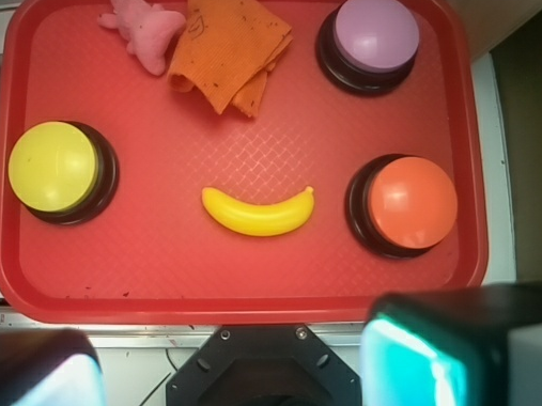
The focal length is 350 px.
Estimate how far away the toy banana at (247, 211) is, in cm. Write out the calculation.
Actual size ≈ 8.3 cm
Edge pixels: (208, 212), (312, 211)
Size in the image = √((312 − 208)² + (212 − 211)²) = 104 px
Depth = focal length × actual size / size in the image = 350 × 8.3 / 104 = 27.9 cm
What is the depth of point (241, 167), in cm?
29.9
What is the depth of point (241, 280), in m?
0.290
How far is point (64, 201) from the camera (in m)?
0.264
